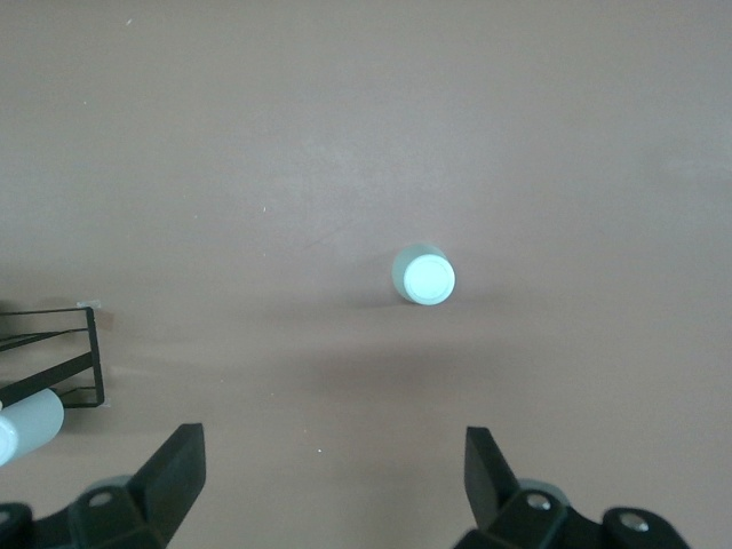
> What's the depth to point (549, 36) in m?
Maybe 0.537 meters.
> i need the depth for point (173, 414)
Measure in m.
Around 0.585 meters.
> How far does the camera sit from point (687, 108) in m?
The depth is 0.546 meters.
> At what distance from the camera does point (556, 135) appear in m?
0.549 meters, roughly.
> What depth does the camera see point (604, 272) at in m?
That's 0.568 meters.
